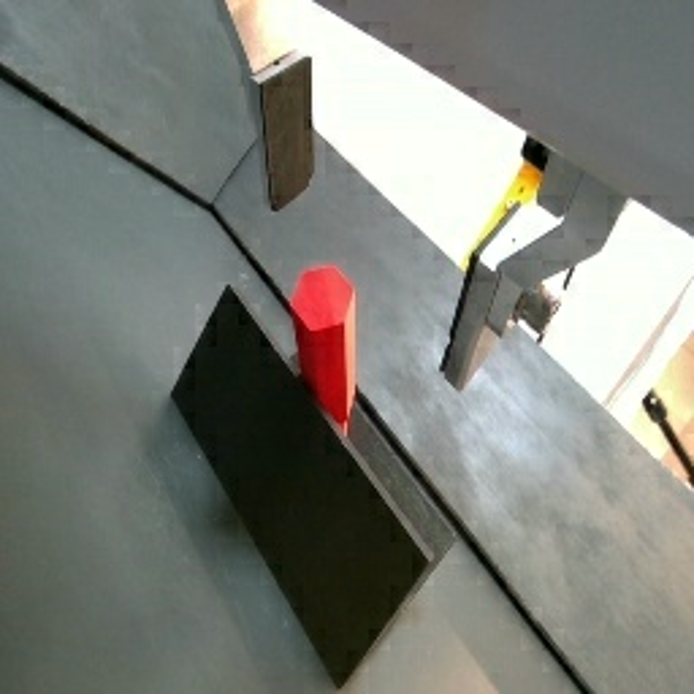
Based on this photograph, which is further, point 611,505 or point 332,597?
point 611,505

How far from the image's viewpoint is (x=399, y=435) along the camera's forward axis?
38.9 cm

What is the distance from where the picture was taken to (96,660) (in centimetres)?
9.9

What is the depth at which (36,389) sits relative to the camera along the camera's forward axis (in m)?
0.141

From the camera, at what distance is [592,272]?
522 mm

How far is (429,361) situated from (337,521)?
0.296 meters

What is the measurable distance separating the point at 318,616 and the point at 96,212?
239 mm

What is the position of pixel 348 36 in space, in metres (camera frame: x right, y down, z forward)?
(0.013, -0.331, 0.594)

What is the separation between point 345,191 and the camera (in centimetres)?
54.7

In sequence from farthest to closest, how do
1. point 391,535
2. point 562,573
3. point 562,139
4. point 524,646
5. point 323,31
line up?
point 323,31, point 562,573, point 524,646, point 391,535, point 562,139

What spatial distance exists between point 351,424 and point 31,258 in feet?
0.541

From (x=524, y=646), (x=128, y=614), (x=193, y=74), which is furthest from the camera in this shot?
(x=193, y=74)

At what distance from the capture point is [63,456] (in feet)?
0.429

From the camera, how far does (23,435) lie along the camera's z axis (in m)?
0.126

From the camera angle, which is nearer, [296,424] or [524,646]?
[296,424]

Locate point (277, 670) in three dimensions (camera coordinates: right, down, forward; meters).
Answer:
(-0.019, 0.076, 0.133)

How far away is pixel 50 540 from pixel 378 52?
595 mm

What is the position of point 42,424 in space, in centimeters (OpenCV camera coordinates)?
(-9.4, 1.8, 13.3)

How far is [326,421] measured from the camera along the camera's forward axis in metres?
0.158

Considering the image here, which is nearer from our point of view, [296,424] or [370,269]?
[296,424]

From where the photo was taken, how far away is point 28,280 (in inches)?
6.99

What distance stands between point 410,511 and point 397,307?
0.264 m

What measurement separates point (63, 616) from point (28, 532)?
0.066 feet
